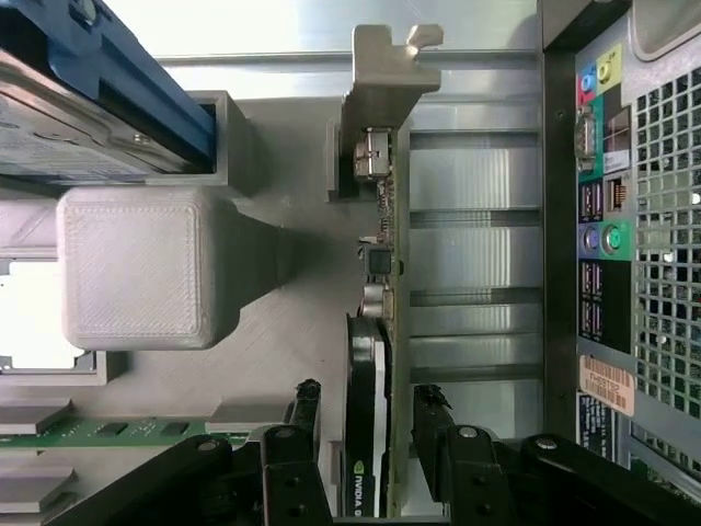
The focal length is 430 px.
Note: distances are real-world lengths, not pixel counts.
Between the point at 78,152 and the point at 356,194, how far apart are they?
4.46 inches

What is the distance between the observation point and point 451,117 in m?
0.215

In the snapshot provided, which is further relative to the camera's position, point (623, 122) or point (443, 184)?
point (443, 184)

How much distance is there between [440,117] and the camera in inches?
8.49

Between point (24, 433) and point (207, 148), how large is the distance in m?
0.151

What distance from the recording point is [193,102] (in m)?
0.153

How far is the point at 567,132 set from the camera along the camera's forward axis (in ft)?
0.654

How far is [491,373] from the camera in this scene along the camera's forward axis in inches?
8.70

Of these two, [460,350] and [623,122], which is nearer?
[623,122]

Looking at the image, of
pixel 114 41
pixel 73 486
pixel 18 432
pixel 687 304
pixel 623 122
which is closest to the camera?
pixel 114 41

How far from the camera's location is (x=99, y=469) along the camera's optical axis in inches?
8.37

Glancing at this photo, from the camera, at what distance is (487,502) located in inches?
2.99

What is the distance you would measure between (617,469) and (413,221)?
14.7 centimetres

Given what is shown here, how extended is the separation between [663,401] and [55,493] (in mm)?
262

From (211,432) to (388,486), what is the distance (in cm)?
9.0

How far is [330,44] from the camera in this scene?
21.4cm

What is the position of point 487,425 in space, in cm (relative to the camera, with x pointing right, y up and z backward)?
(7.1, -8.1, -22.1)

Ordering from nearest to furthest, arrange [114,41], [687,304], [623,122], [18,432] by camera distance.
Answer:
[114,41] < [687,304] < [623,122] < [18,432]

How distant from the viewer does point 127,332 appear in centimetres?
7.2

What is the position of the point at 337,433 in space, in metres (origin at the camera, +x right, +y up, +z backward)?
(-0.006, -0.083, -0.217)

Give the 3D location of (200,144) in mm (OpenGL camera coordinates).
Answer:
(-56, 46, -161)

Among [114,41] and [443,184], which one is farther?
[443,184]

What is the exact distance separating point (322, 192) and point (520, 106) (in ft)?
0.357
